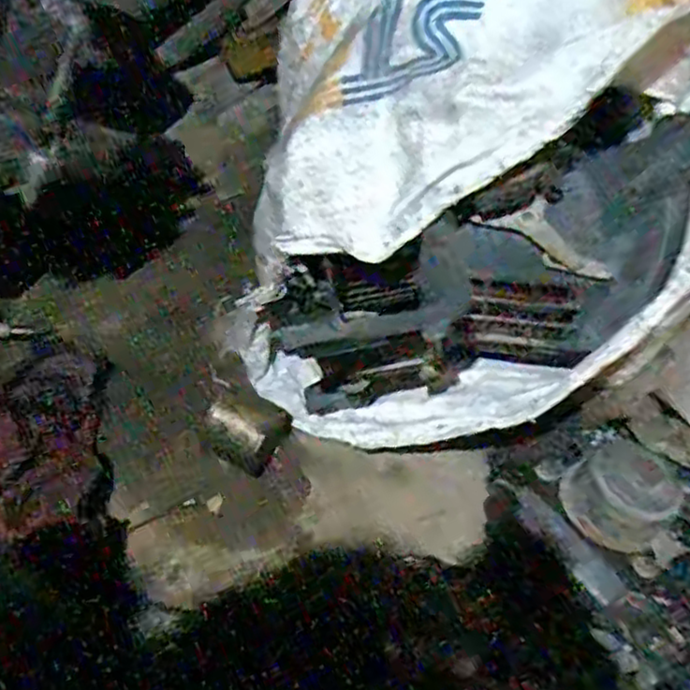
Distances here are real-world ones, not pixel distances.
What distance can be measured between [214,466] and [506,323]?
0.309 meters

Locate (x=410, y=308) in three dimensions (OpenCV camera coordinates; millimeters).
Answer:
(57, -33, 639)

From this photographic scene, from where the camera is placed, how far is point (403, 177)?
1.906 ft

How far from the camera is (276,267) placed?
595 mm

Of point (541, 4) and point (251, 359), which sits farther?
point (251, 359)

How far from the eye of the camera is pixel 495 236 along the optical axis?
0.601 meters

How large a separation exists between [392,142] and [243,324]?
206 millimetres

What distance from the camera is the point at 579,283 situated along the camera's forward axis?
62.2 cm

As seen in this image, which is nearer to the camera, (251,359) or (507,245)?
(507,245)

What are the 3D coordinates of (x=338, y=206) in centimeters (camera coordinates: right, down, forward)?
(-0.6, -11.7, 59.6)

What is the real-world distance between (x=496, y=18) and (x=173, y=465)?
0.499 metres

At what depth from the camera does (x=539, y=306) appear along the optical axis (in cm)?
63.6

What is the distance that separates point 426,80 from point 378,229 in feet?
0.436

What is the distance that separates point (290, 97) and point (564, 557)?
0.472 m

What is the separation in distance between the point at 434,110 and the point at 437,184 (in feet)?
0.238

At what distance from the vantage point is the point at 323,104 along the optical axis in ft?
1.966

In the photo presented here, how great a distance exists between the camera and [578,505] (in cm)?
58.8

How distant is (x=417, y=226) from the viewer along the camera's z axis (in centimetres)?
56.9

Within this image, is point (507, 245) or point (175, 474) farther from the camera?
point (175, 474)

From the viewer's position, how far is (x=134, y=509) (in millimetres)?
672

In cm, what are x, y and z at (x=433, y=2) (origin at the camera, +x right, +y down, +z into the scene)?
(7.4, -29.3, 60.6)
